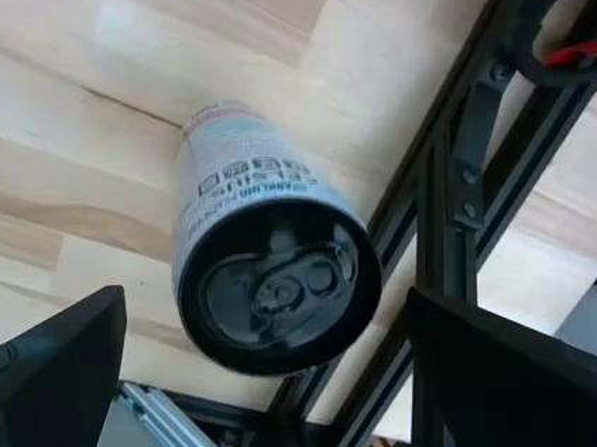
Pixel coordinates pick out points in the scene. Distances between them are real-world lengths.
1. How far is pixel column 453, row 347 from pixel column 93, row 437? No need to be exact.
71 mm.
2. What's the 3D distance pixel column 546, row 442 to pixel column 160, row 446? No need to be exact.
286 mm.
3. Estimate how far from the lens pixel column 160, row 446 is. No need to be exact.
297 mm.
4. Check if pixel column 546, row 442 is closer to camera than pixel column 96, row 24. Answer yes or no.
Yes.
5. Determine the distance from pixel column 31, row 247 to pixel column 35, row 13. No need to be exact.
129 mm.
